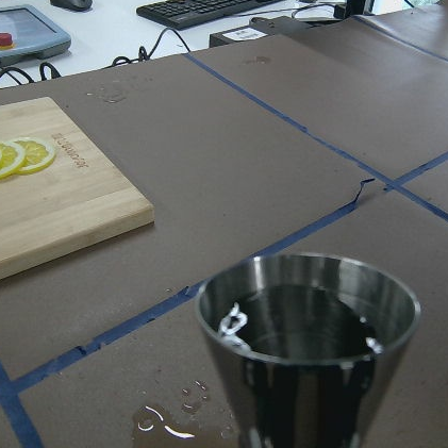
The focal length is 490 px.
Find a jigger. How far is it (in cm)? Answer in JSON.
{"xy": [308, 331], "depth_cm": 13.1}
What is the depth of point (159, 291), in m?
0.373
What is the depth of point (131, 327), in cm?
34.4
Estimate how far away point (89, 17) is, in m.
1.123
